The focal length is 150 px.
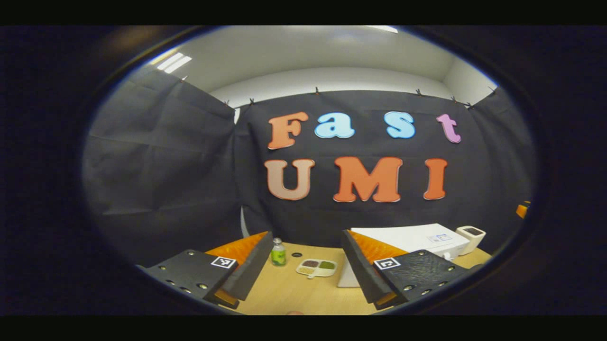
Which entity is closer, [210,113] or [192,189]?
[192,189]

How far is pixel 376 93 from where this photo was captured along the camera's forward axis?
2.606ft

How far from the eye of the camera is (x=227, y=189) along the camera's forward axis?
1.00 metres

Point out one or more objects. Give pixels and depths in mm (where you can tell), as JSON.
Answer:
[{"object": "white microwave", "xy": [407, 237]}, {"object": "green-labelled bottle", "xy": [278, 251], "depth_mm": 615}, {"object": "wooden table", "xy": [284, 296]}]

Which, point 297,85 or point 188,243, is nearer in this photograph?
point 188,243

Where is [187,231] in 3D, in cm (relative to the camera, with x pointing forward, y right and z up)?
(63.1, -68.6, -39.4)

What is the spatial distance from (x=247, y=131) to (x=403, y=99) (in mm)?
1145

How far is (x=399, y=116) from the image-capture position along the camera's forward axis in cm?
71.2

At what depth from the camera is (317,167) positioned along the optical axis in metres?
0.87

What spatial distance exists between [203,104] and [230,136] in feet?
1.28

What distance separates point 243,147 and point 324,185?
0.69 metres

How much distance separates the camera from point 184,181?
0.69 m

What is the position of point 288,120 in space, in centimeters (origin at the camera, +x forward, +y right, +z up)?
(96.4, -10.6, 40.6)

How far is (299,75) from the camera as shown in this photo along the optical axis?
1308 mm

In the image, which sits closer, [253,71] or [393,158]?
[393,158]

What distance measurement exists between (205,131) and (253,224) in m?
0.86

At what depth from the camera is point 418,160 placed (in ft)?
2.14

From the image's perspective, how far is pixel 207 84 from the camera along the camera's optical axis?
1387 mm
